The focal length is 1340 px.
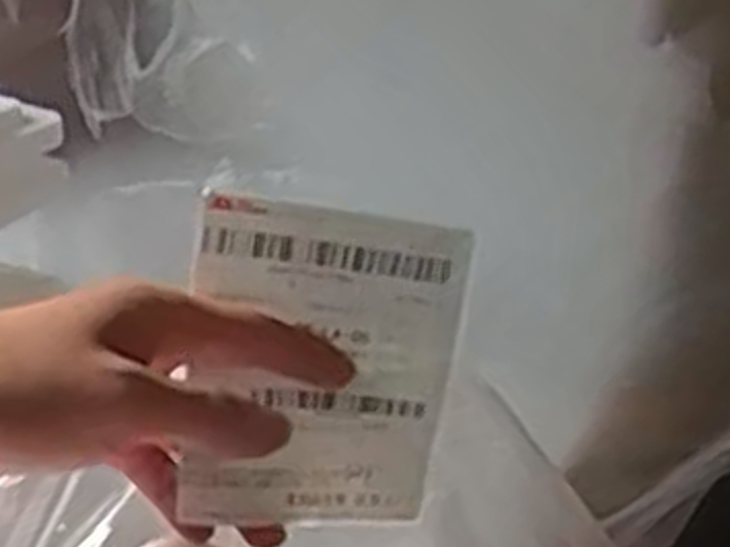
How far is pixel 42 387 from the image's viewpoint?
15.10 inches

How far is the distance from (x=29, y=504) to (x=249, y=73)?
396 millimetres

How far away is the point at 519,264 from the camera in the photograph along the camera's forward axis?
0.724 m

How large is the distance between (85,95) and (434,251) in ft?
1.369

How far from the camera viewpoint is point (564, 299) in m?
0.707

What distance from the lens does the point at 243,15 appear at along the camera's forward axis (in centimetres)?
76.3

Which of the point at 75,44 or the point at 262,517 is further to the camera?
the point at 75,44

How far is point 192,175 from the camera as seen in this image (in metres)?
0.841

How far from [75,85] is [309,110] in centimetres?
15.0

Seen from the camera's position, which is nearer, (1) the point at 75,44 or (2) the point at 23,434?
(2) the point at 23,434

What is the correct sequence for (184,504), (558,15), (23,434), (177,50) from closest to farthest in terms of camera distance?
(23,434) < (184,504) < (558,15) < (177,50)

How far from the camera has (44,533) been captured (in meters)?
0.488

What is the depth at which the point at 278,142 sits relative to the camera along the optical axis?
0.819 metres

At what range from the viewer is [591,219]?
68.4 cm

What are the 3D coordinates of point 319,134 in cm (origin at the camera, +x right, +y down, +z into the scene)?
(-2.7, -8.3, 80.3)

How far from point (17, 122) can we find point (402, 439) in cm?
39.7

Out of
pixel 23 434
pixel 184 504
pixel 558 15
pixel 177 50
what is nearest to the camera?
pixel 23 434

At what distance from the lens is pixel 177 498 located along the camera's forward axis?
1.509 ft

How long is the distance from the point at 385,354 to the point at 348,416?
0.026 m

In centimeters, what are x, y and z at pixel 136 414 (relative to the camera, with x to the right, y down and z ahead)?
(-6.6, 4.1, 38.8)

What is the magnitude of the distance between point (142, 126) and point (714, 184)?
13.79 inches

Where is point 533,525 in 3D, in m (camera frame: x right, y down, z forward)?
(0.061, 0.092, 0.485)

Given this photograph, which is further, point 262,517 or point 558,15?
point 558,15
